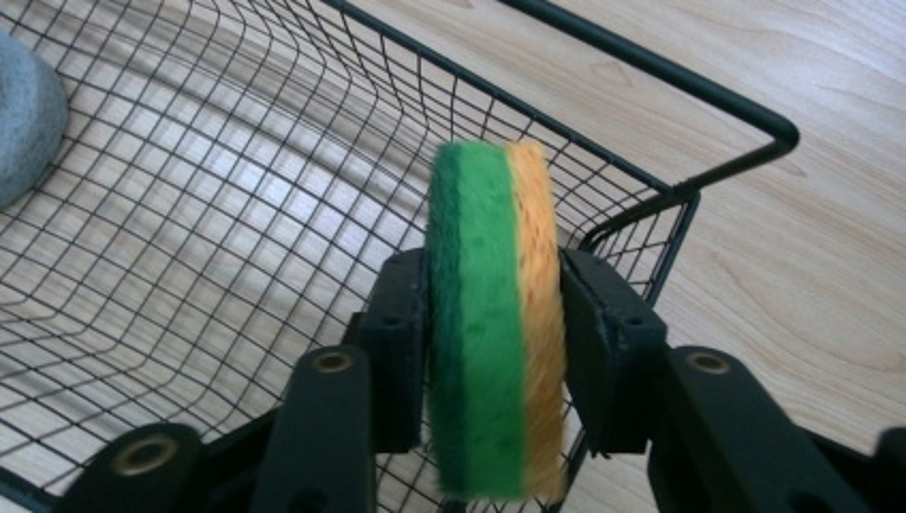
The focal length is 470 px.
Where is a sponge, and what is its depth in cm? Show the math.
Pixel: (496, 321)
Opposite edges: (433, 322), (564, 320)
Apparent size = sqrt((564 - 433)^2 + (322 - 320)^2) = 131 px
True size ≈ 2.4 cm
Depth = focal length * true size / apparent size = 470 * 2.4 / 131 = 8.6 cm
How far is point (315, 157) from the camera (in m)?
0.202
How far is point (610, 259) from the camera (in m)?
0.204
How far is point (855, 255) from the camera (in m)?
0.212
